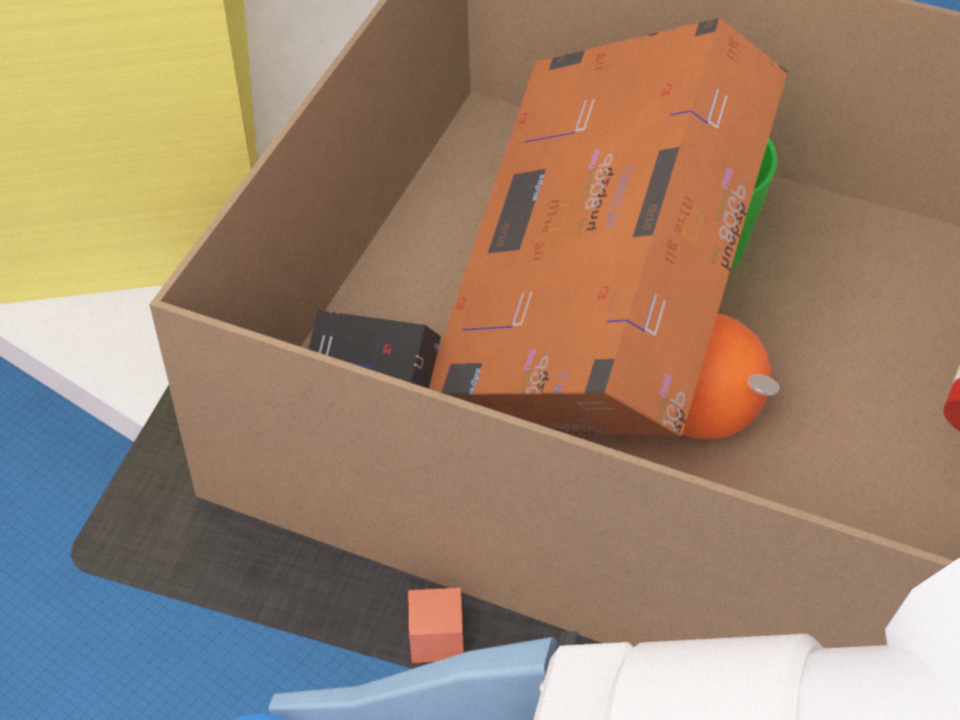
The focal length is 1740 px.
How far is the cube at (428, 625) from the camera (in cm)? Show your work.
True span: about 2.9 cm
Edges: (409, 626), (461, 624)
Span in the image = sqrt((461 - 409)^2 + (626 - 624)^2) = 52 px
Distance from the camera = focal length * true span / span in the image = 1740 * 2.9 / 52 = 97.0 cm
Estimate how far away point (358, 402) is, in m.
0.90
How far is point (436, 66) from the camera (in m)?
1.19
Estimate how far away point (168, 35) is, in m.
1.01
